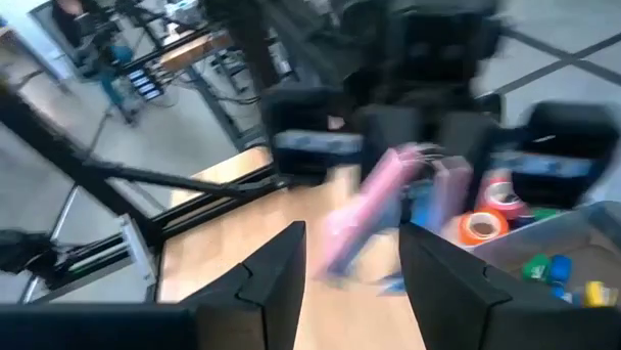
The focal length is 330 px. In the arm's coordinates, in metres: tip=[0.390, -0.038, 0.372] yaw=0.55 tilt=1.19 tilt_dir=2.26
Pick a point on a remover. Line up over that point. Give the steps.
Remover: pixel (368, 206)
Where the gripper would land: (357, 236)
Offset right in the picture ≈ 0.007 m
Offset up in the picture ≈ 0.004 m
Picture right, in the arm's axes = (cos(yaw), sin(yaw)) = (cos(0.55), sin(0.55)) = (0.853, 0.523)
Picture up, in the arm's axes = (-sin(yaw), cos(yaw)) = (-0.523, 0.853)
Move = offset right × picture right + offset up × picture up = 0.007 × (0.853, 0.523) + 0.004 × (-0.523, 0.853) = (0.004, 0.007) m
Goal = tip + move = (0.390, -0.038) + (0.004, 0.007) = (0.394, -0.031) m
Length of the move = √(0.004² + 0.007²) = 0.008 m
Lined up already (within 0.02 m)? 0.008 < 0.02, so yes
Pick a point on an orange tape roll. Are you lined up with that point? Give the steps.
Orange tape roll: pixel (480, 224)
Where the gripper would land: (357, 236)
Offset right in the picture ≈ 0.106 m
Offset up in the picture ≈ 0.238 m
Picture right, in the arm's axes = (cos(yaw), sin(yaw)) = (cos(0.55), sin(0.55)) = (0.853, 0.523)
Picture up, in the arm's axes = (-sin(yaw), cos(yaw)) = (-0.523, 0.853)
Move = offset right × picture right + offset up × picture up = 0.106 × (0.853, 0.523) + 0.238 × (-0.523, 0.853) = (-0.034, 0.258) m
Goal = tip + move = (0.390, -0.038) + (-0.034, 0.258) = (0.356, 0.220) m
Length of the move = √((-0.034)² + 0.258²) = 0.260 m
Lined up (within 0.02 m)? 0.260 ≥ 0.02, so no
